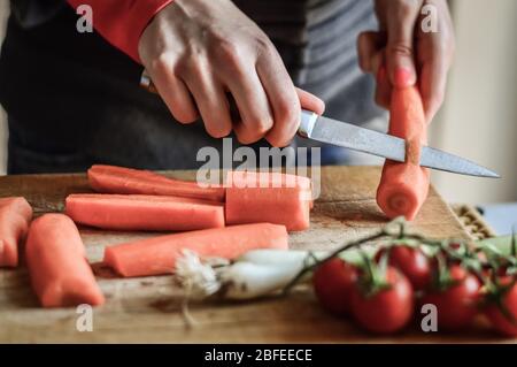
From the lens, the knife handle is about 78.4 centimetres away.
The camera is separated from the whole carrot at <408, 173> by 80.3 centimetres.
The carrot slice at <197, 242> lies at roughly 74.8 centimetres from the camera.
